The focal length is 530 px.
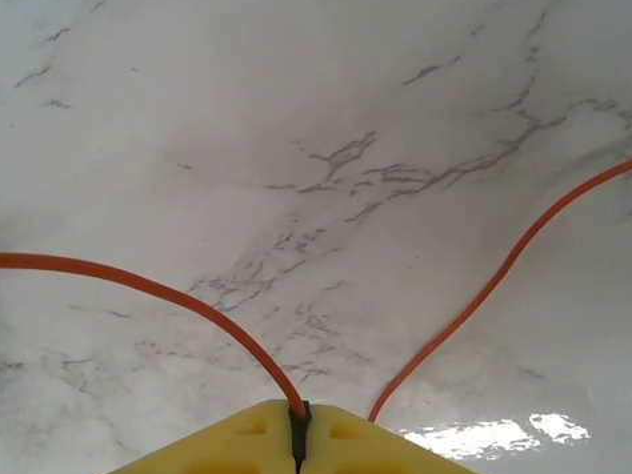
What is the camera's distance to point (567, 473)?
128 millimetres

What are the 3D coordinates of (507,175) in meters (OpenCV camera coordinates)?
(0.044, -0.014, 0.123)

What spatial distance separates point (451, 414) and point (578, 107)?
80 mm

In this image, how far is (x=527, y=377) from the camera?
12.8cm

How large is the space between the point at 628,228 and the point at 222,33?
0.365 ft

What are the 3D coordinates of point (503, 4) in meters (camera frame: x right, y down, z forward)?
(0.042, -0.052, 0.119)

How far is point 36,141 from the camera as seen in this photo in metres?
0.17

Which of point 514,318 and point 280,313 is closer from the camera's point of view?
point 514,318

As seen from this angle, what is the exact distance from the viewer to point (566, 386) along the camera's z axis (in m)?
0.12

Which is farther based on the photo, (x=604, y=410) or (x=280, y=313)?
(x=280, y=313)

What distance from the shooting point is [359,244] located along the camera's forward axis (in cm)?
13.8

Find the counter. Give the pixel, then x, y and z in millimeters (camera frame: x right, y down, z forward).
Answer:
(335, 67), at (5, -43, 133)

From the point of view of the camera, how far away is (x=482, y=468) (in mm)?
135

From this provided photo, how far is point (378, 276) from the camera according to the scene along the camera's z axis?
0.449 ft

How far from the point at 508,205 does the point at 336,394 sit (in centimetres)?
6.7

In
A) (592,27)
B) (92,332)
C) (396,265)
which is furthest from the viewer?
(92,332)

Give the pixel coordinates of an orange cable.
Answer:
(134, 277)

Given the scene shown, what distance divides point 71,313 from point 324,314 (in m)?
0.09

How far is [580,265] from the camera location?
0.12m
